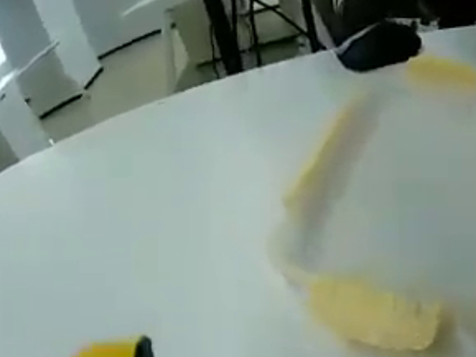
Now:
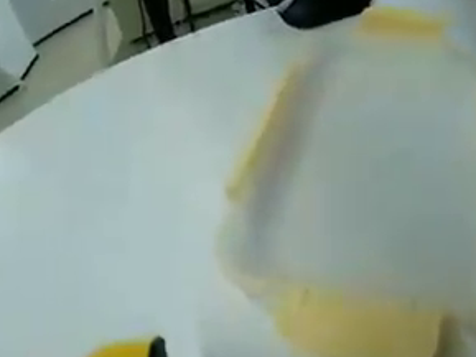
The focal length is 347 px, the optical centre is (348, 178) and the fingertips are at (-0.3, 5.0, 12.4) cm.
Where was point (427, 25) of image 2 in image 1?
[467, 72]
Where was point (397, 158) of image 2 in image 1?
[428, 185]
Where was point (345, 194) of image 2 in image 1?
[382, 211]
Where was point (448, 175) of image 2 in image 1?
[469, 200]
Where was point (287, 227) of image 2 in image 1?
[335, 233]
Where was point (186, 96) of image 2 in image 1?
[252, 123]
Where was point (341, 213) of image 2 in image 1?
[378, 225]
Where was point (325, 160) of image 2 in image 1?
[368, 182]
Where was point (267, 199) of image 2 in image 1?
[319, 209]
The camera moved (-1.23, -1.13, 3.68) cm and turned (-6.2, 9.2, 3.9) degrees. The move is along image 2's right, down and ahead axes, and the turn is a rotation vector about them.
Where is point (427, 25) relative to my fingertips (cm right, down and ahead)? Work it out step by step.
Same point in image 1: (467, 72)
Lens distortion: too large to triangulate
Estimated depth ≈ 29.2 cm
Right of the camera ≈ 7.2 cm
Down from the camera ≈ -14.1 cm
From the fingertips = (right, down, depth) − fingertips = (7.2, -14.1, 29.2) − (-0.3, 5.0, 12.4) = (7.5, -19.1, 16.8) cm
Is that point where the fingertips would close? no
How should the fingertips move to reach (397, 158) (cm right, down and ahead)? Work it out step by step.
Same point in image 1: (428, 185)
Lens distortion: small
Corrected for the turn = (428, 185) rotated by (6.2, -9.2, -3.9) degrees = (370, 144)
Parallax in x = 370 − 397 = -27 px
Pixels from centre = 370 − 348 = 22 px
Depth = (focal length × move right − pixels from centre × move ahead) / parallax = (347 × (-1.23) − 22 × 3.68) / (-27) = (-426.81 − 80.96) / (-27) = -507.77 / (-27) = 18.8 cm
Right of the camera = (x − centre x) × depth / focal length = (397 − 348) × 18.8 / 347 = 2.7 cm
Down from the camera = (y − centre y) × depth / focal length = (158 − 178) × 18.8 / 347 = -1.1 cm
From the fingertips = (right, down, depth) − fingertips = (2.7, -1.1, 18.8) − (-0.3, 5.0, 12.4) = (3.0, -6.1, 6.4) cm
Is that point where the fingertips would close? no
